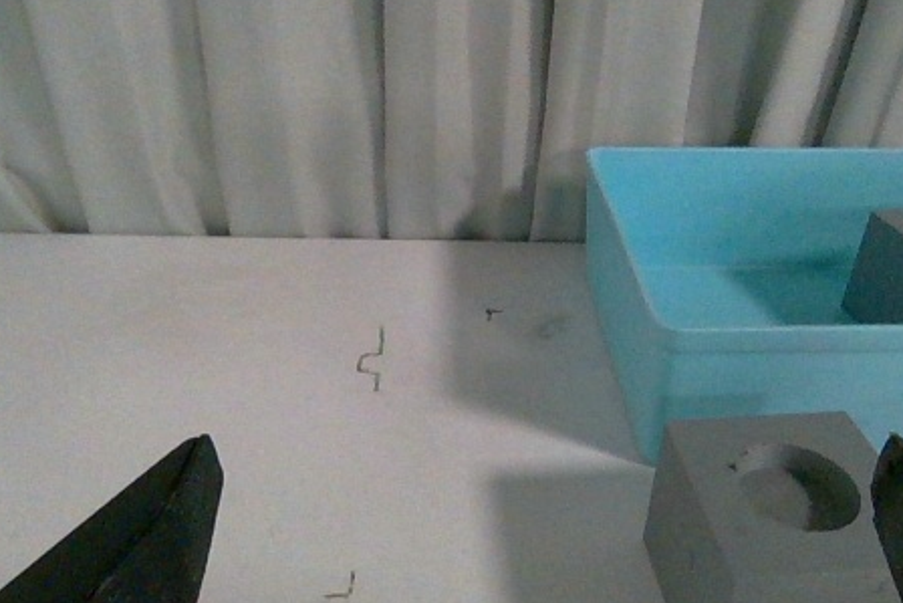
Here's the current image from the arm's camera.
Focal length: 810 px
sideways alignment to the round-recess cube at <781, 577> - right by 113 millimetres
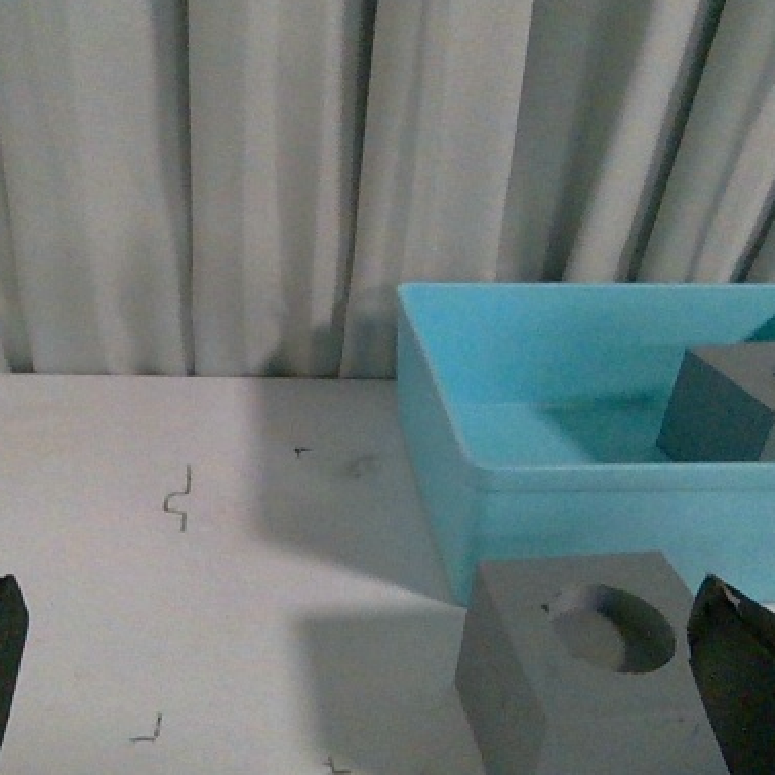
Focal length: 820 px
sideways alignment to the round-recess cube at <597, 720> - right by 113 millimetres
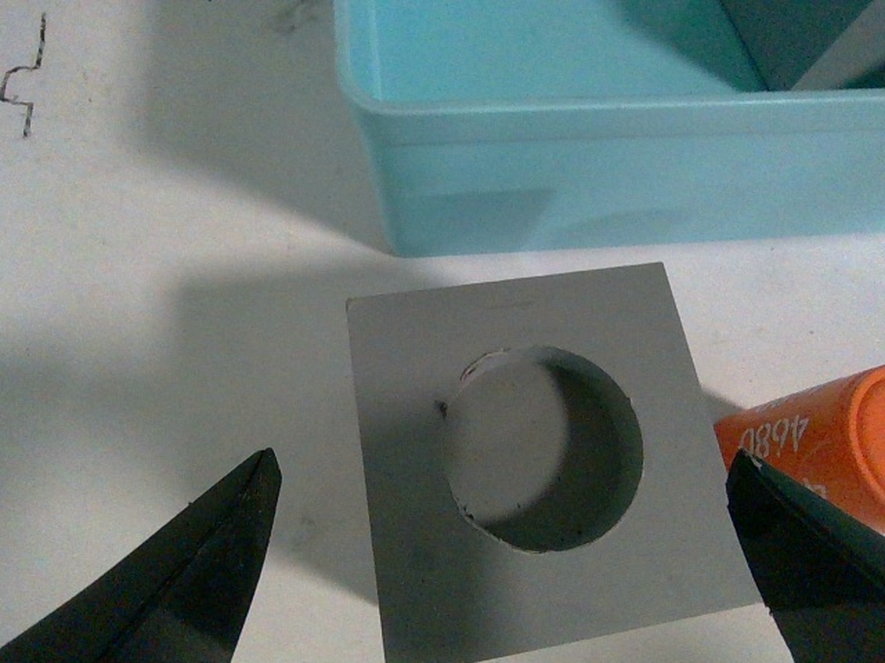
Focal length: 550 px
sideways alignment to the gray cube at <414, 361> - left by 16 millimetres
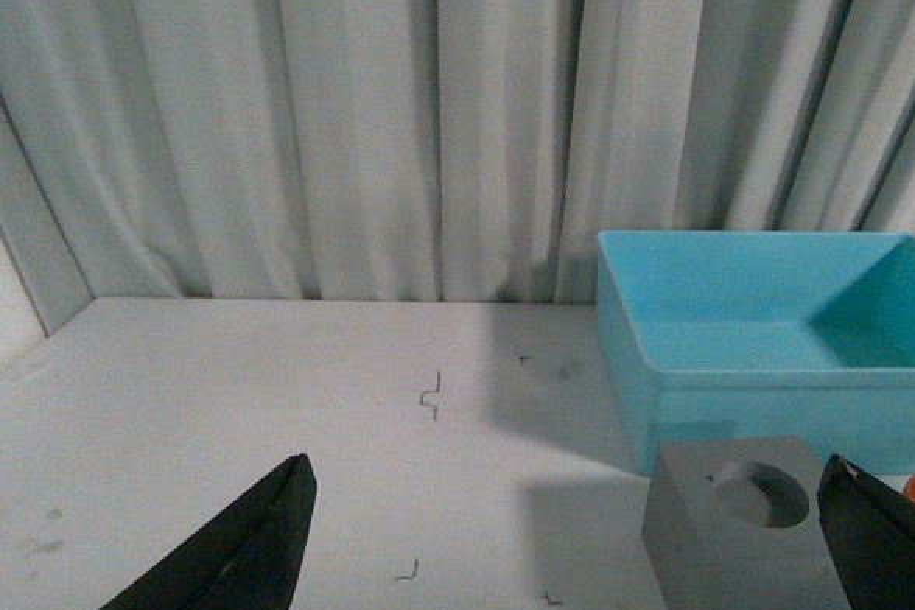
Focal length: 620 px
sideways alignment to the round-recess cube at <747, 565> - right by 112 millimetres
